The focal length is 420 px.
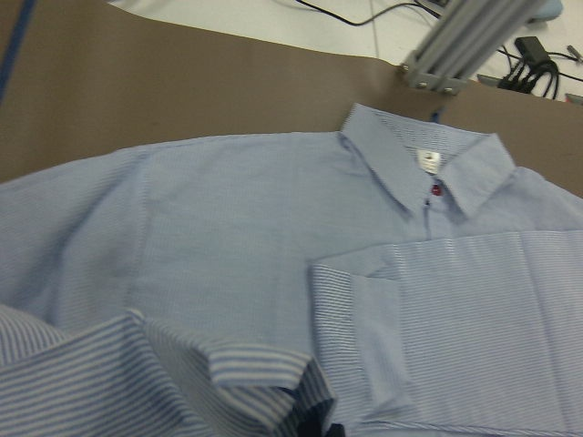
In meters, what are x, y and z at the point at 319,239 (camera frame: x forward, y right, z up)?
(0.385, 0.025, -0.017)

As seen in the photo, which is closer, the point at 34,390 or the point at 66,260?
the point at 34,390

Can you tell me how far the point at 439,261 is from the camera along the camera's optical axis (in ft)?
1.381

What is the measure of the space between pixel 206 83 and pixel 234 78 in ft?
0.097

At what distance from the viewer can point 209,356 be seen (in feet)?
0.535

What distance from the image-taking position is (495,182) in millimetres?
486

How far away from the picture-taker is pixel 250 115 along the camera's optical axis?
0.409 m

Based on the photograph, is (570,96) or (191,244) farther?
(570,96)

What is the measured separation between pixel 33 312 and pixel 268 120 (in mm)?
255

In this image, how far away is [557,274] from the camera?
467 millimetres

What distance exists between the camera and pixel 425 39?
46.1 cm

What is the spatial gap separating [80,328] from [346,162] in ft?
0.903

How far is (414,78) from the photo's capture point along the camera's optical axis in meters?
0.490

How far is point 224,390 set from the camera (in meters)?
0.162

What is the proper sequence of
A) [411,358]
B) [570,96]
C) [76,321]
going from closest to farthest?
[76,321] → [411,358] → [570,96]

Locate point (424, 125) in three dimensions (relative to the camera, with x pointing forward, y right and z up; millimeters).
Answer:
(481, 150, 109)

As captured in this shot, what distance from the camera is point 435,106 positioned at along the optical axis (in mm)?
499

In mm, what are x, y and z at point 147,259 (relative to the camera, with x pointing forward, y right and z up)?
(328, -112, -30)

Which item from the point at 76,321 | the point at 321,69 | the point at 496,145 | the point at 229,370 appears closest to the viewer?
the point at 229,370

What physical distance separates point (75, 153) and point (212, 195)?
0.113m

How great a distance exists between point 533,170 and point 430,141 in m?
0.147

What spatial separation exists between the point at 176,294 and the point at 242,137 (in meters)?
0.157

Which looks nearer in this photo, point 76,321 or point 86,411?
point 86,411
